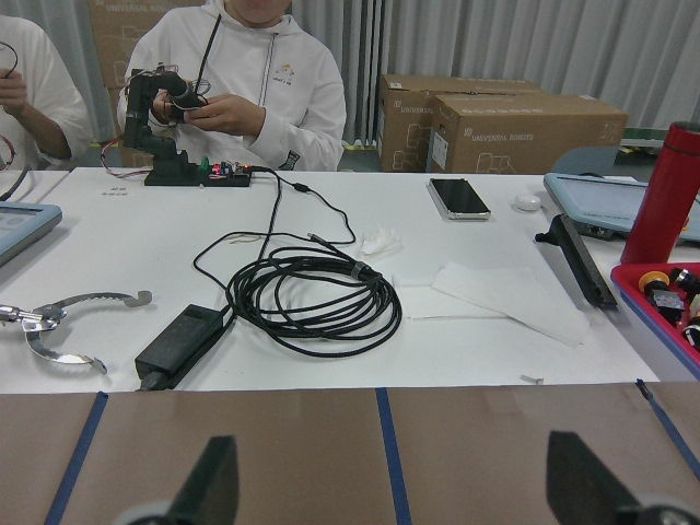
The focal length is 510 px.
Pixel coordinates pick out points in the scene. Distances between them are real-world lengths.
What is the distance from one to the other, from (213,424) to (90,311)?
329 mm

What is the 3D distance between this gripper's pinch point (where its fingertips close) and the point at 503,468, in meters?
0.273

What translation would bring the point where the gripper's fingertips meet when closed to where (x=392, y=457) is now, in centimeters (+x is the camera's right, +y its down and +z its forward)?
(1.9, 9.4, 23.4)

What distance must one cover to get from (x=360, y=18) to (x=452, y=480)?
3021 mm

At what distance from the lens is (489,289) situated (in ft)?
2.383

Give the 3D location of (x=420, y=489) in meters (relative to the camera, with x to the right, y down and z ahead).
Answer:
(0.050, 0.166, 0.373)

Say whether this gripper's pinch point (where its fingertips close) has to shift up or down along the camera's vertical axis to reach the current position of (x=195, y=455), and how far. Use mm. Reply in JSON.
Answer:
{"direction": "down", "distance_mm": 89}

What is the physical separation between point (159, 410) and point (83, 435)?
0.188 feet

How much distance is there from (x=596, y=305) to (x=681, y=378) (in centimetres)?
14.8

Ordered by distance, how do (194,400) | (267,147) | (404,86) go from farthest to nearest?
(404,86) → (267,147) → (194,400)

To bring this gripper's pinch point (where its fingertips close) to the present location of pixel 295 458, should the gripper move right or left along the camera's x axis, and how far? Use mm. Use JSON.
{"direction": "left", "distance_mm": 55}

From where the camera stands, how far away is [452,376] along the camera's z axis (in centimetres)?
58.1

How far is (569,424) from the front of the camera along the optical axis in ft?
1.411

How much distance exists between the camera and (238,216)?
34.85 inches

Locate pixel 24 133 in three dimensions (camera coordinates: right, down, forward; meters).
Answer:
(-0.801, -0.315, 1.238)

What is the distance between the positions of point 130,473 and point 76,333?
301mm

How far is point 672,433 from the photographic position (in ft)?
1.398

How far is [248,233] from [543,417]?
0.553 metres

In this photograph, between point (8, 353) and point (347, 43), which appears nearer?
point (8, 353)

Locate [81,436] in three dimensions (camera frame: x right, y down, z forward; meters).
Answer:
(-0.211, 0.136, 0.395)

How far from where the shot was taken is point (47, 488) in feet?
1.173

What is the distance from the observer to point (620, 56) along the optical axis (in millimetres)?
3201

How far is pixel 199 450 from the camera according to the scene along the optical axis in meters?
0.391

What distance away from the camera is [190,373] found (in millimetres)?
561

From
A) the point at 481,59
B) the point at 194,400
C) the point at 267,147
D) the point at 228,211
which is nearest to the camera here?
the point at 194,400

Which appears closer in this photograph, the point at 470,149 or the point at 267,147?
the point at 267,147

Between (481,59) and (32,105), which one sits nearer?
(32,105)
